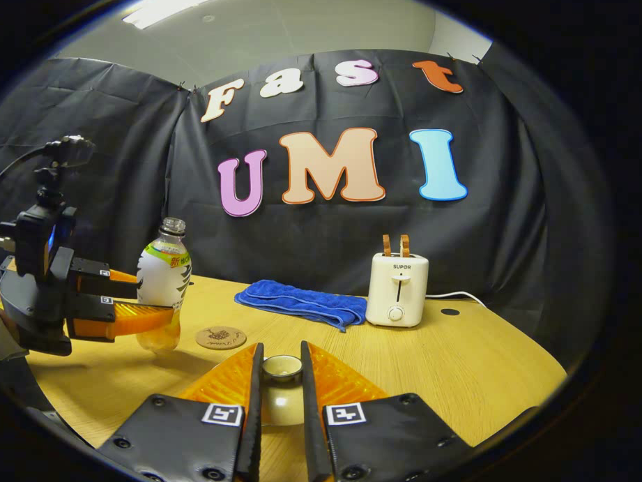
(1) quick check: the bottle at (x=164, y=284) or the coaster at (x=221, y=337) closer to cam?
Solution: The bottle.
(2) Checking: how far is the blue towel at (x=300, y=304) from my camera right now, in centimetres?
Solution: ~53.9 centimetres.
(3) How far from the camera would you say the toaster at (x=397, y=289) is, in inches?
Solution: ~17.4 inches.
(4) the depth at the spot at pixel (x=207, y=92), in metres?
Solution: ~1.084 metres.
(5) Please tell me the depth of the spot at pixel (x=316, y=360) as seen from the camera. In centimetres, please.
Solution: ~11.4 centimetres.
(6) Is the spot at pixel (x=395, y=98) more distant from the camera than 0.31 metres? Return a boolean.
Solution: True
